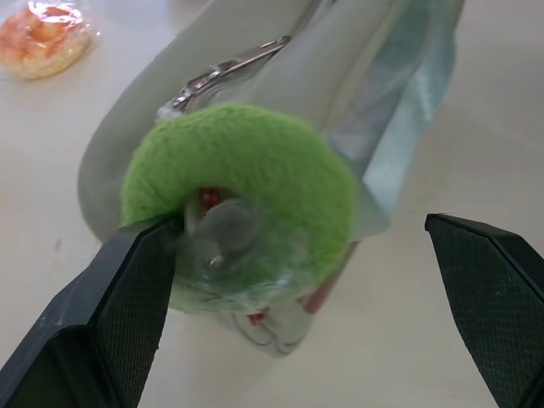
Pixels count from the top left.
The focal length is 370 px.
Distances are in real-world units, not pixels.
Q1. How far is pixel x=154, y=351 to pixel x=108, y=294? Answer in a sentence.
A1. A string stretched from pixel x=154, y=351 to pixel x=108, y=294 would measure 2.8 centimetres.

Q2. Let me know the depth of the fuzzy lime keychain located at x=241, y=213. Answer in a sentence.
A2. The fuzzy lime keychain located at x=241, y=213 appears at a camera distance of 9.3 centimetres.

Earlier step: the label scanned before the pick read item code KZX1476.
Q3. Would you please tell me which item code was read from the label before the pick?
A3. The item code read from the label was KZX1476.

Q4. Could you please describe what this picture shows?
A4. A fuzzy green ring-shaped item in clear plastic wrapping, with a metal clasp and a pale ribbon-like strip near it, sits in front of dark gripper fingers on a light surface, with a small wrapped orange and cream item in the corner.

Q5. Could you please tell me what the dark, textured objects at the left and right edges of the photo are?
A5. They are the fingers of the gripper.

